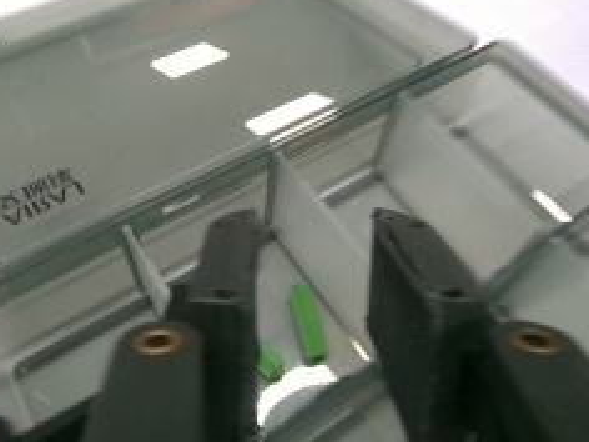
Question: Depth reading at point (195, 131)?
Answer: 20.8 cm

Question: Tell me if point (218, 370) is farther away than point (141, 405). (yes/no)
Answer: Yes

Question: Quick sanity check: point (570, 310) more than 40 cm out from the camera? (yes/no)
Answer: No

